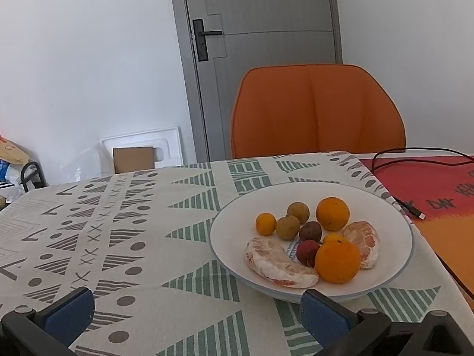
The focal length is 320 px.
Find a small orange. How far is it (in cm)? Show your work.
Pixel: (331, 211)
Edge pixels: (322, 199), (343, 227)
Size in the image = sqrt((343 - 322)^2 + (227 - 199)^2) = 35 px
Physical size ≈ 3.8 cm
Distance from the camera = focal length * physical size / size in the image = 320 * 3.8 / 35 = 34.7 cm
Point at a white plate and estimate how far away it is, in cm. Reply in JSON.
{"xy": [232, 229], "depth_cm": 34.2}
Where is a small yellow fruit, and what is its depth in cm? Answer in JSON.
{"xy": [266, 221], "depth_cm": 35.0}
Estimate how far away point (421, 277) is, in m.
0.250
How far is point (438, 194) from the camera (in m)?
0.392
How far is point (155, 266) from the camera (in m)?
0.345
